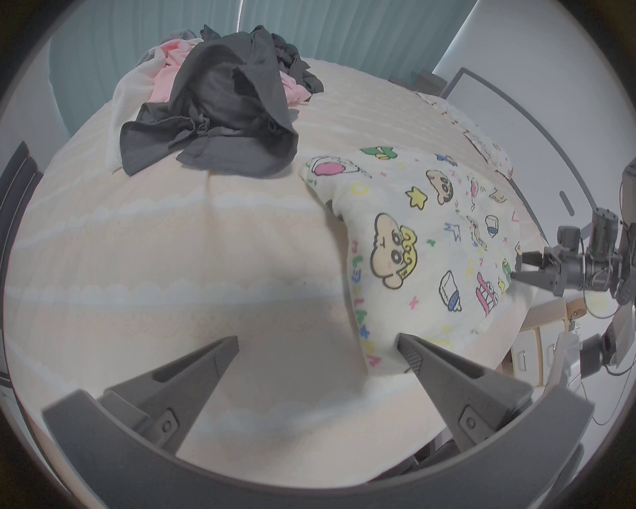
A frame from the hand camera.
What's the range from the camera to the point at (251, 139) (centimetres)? 16.1
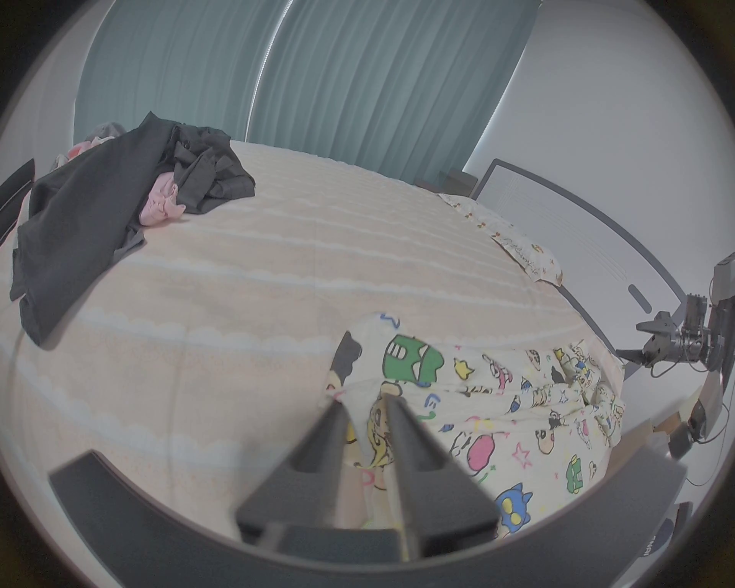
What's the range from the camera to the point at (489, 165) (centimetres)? 119.2
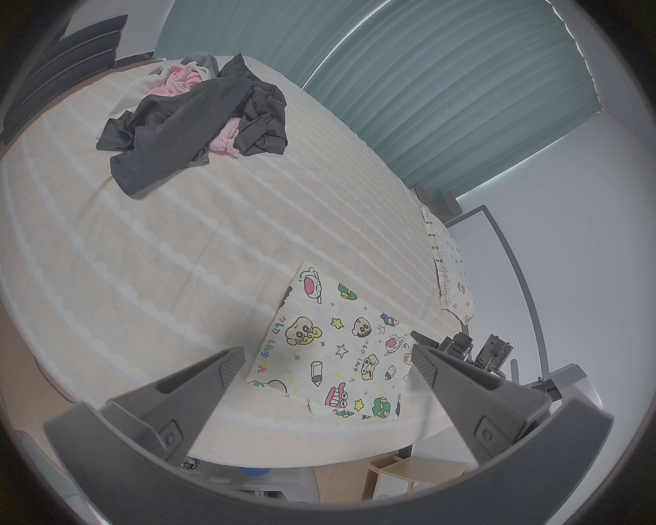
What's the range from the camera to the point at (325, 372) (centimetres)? 24.5
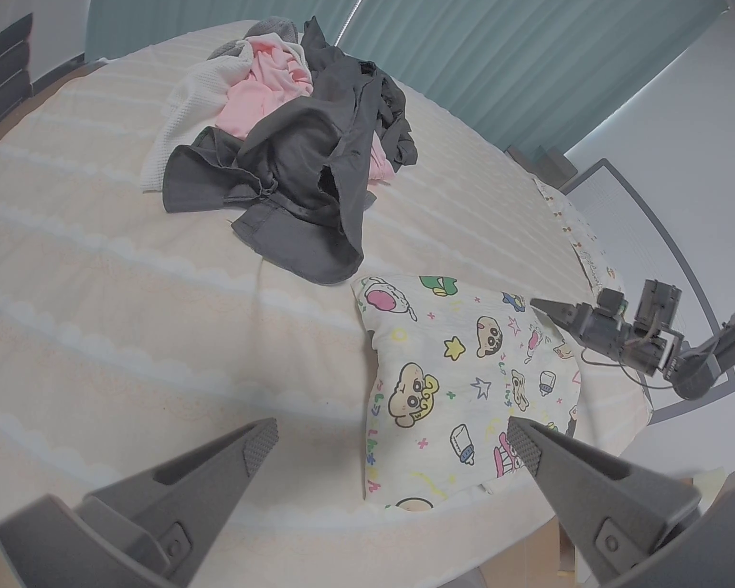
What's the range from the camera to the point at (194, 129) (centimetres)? 18.7
